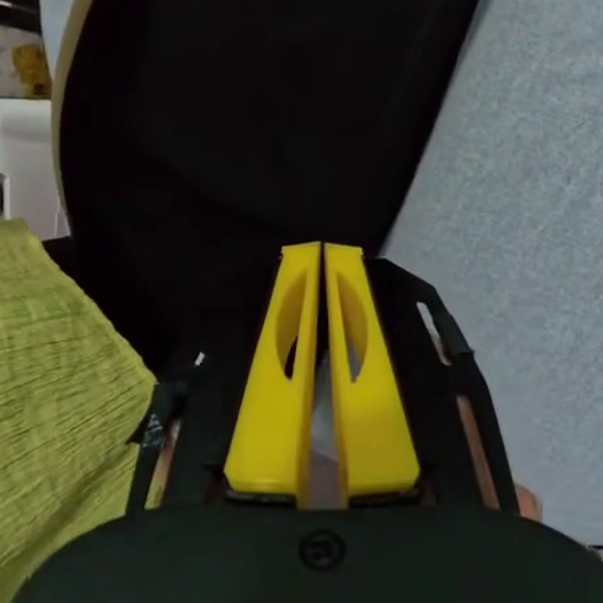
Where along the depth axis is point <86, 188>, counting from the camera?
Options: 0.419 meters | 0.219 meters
0.419 meters

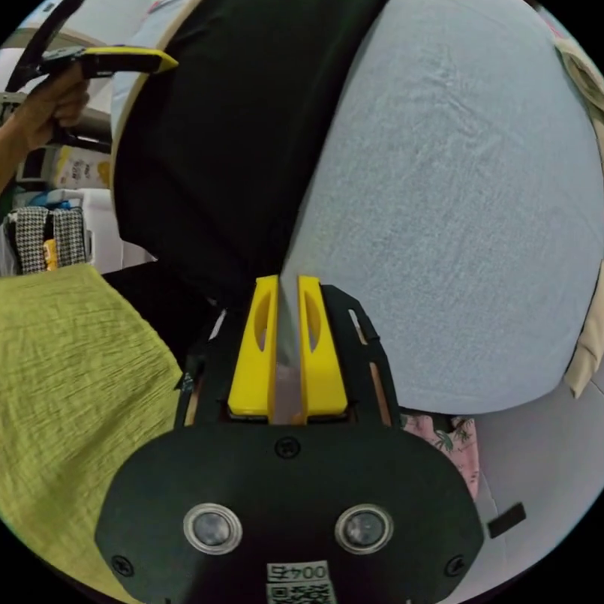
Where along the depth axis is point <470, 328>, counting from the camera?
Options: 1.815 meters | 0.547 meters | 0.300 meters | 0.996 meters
0.300 meters

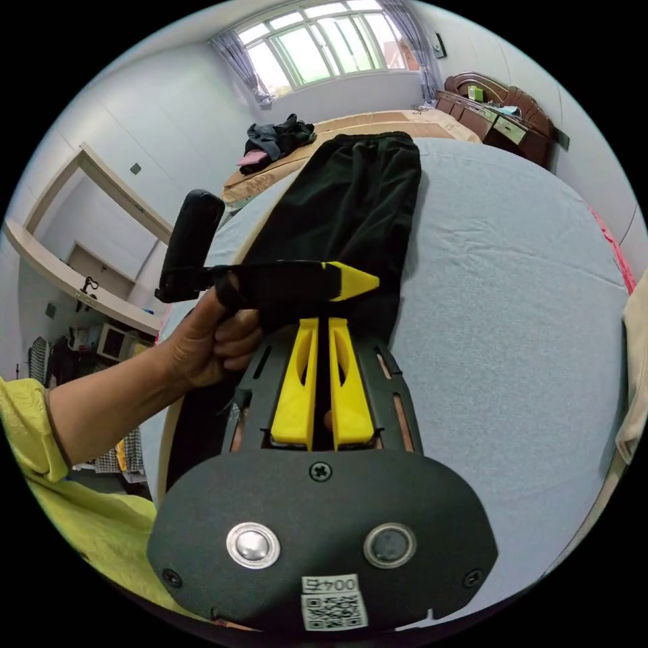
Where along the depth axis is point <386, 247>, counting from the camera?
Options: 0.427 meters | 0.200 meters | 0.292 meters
0.292 meters

